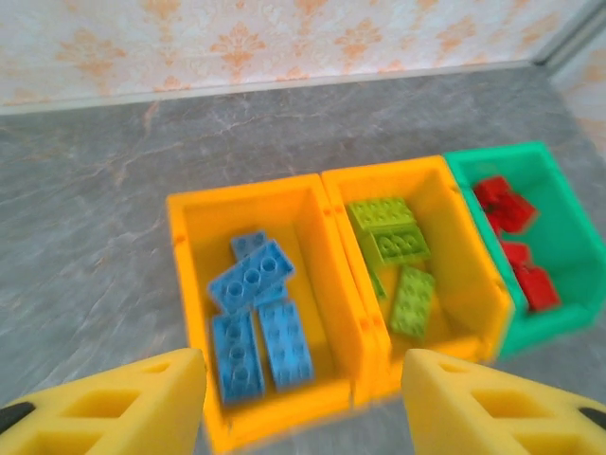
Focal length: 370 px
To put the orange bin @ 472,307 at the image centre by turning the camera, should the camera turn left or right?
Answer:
Right
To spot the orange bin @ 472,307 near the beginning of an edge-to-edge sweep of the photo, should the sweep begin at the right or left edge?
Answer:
Right
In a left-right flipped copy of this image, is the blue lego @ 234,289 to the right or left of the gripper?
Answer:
Right
